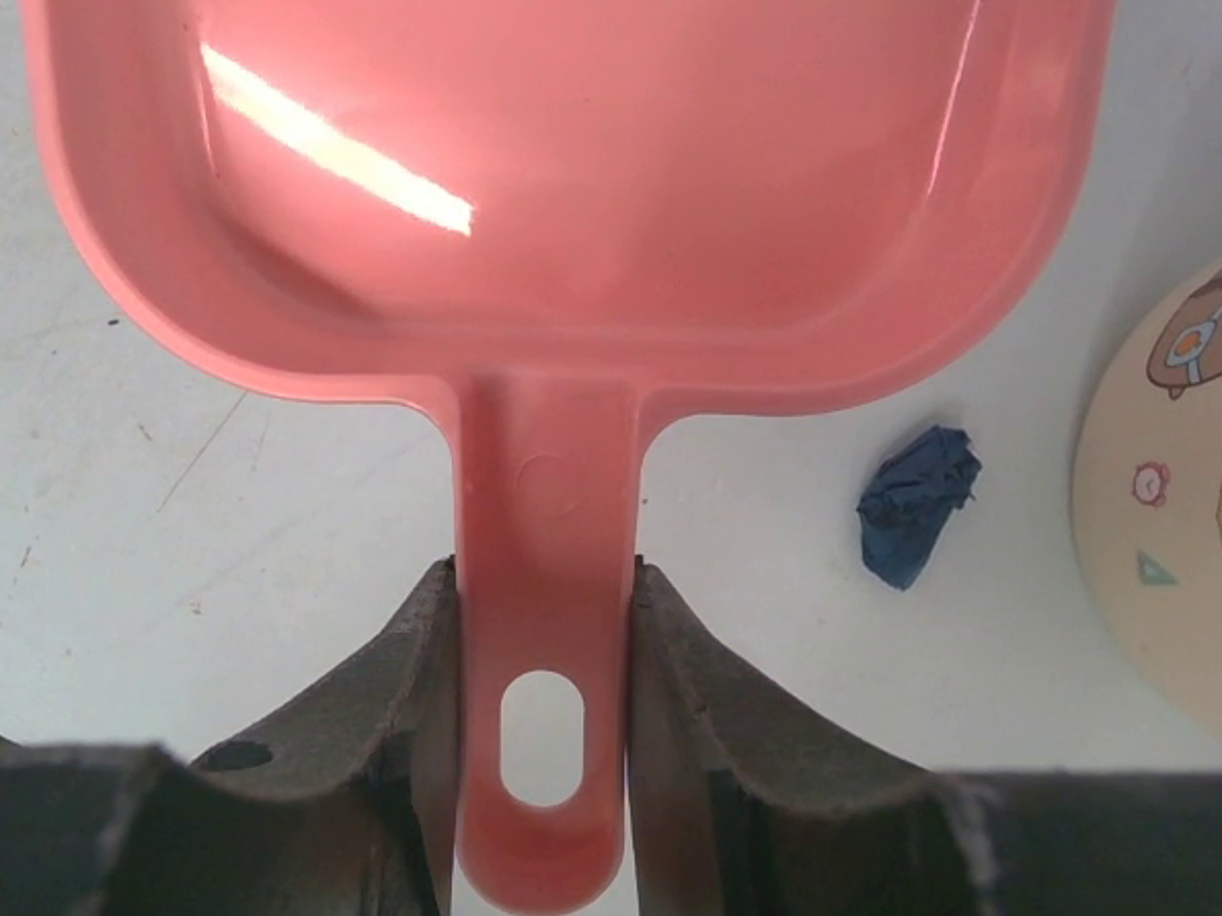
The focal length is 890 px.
[request] Am I right that the dark blue scrap @ (923, 485) is wider than 2cm?
[reply] yes
[request] Between the dark blue scrap @ (923, 485) and the salmon-pink dustpan @ (565, 214), what's closest to the camera?
[reply] the salmon-pink dustpan
[request] Guess the length of the dark blue scrap @ (923, 485). A rough figure will do.
[reply] 6cm
[request] how far apart the dark blue scrap @ (923, 485) and the salmon-pink dustpan @ (565, 214)
A rough figure will do.
[reply] 23cm
